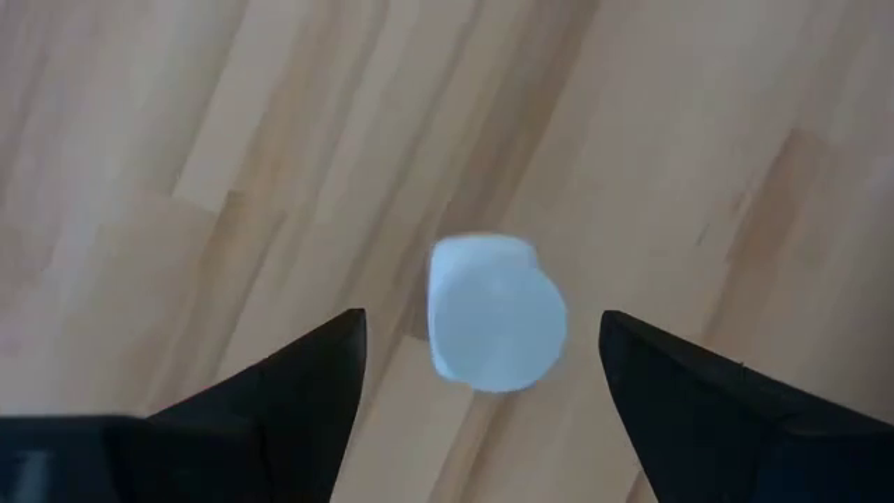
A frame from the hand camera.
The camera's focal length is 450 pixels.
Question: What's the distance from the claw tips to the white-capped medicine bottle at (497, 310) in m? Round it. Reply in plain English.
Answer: 0.02 m.

